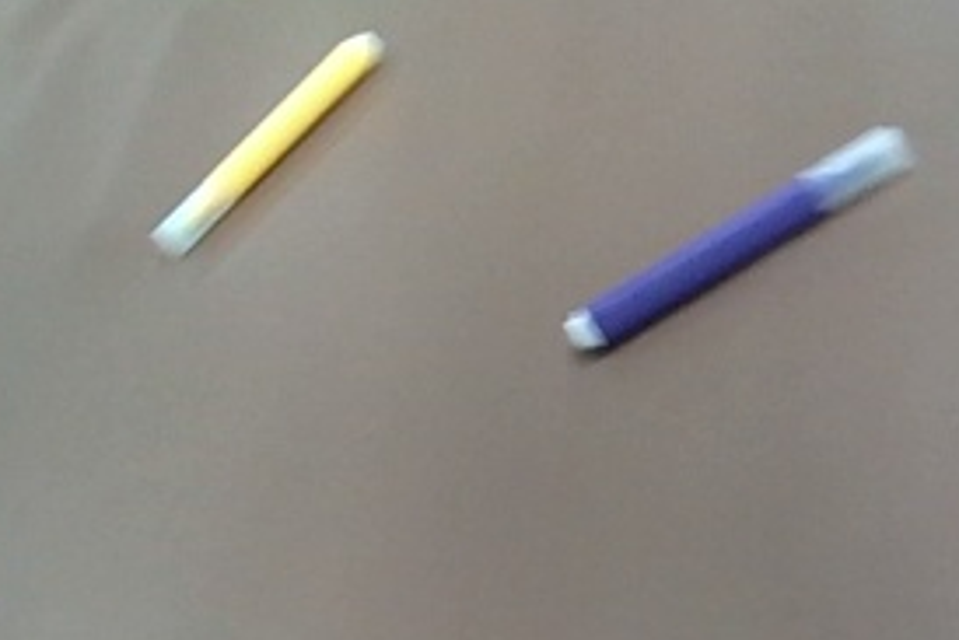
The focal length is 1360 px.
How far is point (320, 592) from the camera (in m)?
0.458
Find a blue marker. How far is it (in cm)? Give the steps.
Position in the image: (876, 155)
Endpoints: (571, 342), (906, 139)
Span in the image = sqrt((906 - 571)**2 + (342 - 139)**2) = 392 px
Real span ~ 13.7 cm
Distance = focal length * real span / span in the image = 1360 * 13.7 / 392 = 47.5 cm
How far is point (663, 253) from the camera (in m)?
0.493
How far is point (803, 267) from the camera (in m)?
0.467
